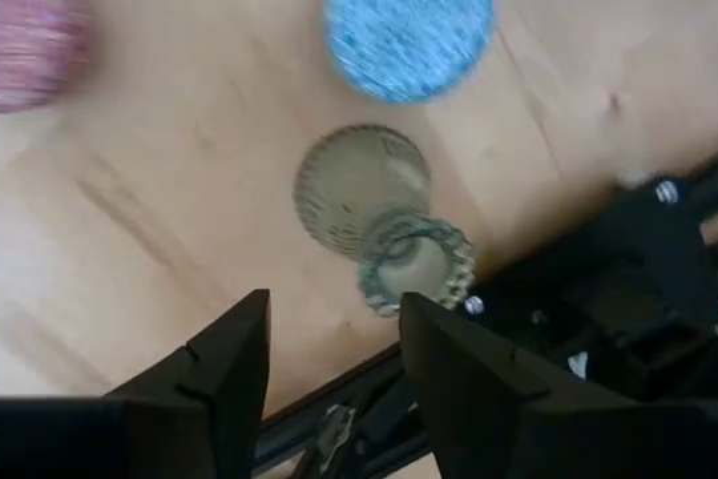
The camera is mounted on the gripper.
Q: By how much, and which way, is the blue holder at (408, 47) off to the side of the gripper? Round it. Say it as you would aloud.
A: Three centimetres to the right
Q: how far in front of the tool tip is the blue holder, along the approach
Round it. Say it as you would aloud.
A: Eight centimetres
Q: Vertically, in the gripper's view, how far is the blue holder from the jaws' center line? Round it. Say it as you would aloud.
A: Seven centimetres up
